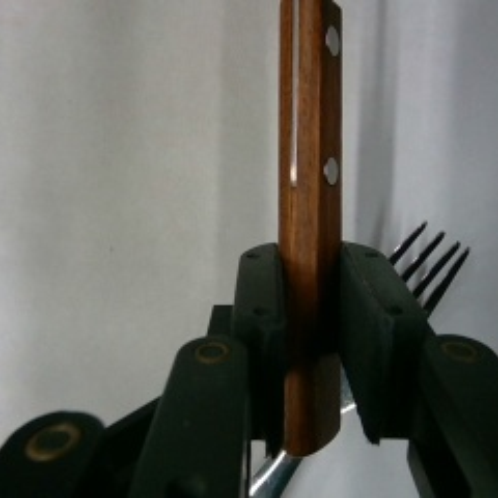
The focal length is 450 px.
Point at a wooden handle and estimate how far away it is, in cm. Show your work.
Position in the image: (310, 129)
Opposite edges: (279, 228), (339, 228)
Size in pixels = 339 - 279 = 60 px
Actual size ~ 1.2 cm
Depth = focal length * actual size / size in pixels = 450 * 1.2 / 60 = 9.0 cm
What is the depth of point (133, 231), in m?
0.157
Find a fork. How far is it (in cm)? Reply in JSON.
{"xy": [270, 476], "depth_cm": 14.6}
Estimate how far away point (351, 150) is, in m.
0.144
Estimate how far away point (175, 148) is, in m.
0.155
